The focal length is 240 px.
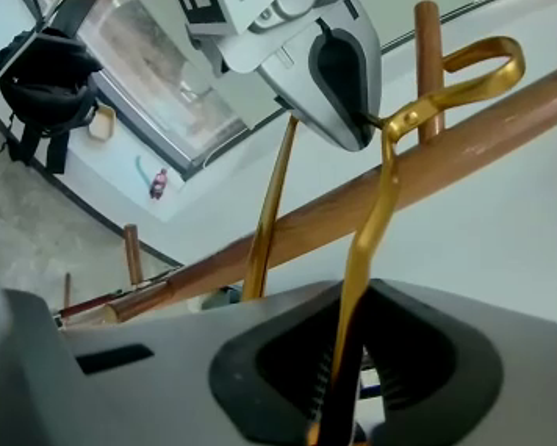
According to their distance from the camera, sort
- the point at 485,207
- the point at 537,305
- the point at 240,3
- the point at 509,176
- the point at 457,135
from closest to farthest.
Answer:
1. the point at 240,3
2. the point at 457,135
3. the point at 537,305
4. the point at 509,176
5. the point at 485,207

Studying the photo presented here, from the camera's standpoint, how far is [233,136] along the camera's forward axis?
1091mm

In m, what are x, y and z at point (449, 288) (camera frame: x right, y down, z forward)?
(0.861, 0.400, 1.050)

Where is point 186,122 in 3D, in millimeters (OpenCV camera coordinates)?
(-545, -534, 1304)

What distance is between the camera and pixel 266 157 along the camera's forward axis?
80.1cm

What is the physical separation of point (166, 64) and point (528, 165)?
6.368 ft

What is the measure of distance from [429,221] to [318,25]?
4.172 feet

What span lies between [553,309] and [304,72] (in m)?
1.392

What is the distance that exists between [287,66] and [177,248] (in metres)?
1.359

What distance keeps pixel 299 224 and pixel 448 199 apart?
43.99 inches

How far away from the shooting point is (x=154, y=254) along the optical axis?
4.983 ft

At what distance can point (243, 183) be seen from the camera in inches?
36.13

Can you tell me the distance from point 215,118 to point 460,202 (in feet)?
4.693

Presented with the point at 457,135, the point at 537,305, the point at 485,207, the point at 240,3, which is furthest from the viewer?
the point at 485,207

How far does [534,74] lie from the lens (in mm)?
379

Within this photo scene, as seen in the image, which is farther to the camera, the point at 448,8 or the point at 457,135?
the point at 448,8

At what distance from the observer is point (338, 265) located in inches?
55.76

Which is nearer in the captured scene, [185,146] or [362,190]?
[362,190]

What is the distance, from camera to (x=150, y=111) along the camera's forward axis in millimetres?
1183

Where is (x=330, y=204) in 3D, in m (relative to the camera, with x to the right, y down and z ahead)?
(0.033, -0.011, 0.149)

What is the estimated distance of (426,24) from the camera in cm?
8.9

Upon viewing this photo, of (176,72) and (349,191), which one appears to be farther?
(176,72)

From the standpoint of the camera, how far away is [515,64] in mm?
60
